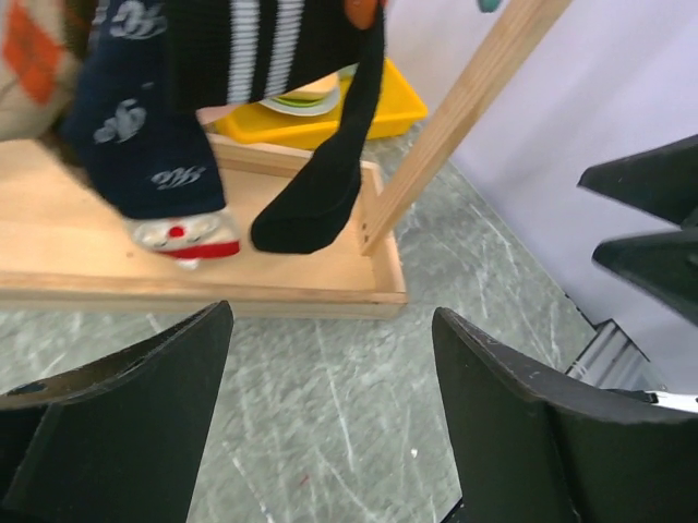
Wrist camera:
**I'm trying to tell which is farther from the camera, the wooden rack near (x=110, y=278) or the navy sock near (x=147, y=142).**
That's the wooden rack.

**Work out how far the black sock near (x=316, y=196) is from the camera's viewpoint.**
0.239 m.

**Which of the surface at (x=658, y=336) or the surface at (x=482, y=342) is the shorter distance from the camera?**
The surface at (x=482, y=342) is closer to the camera.

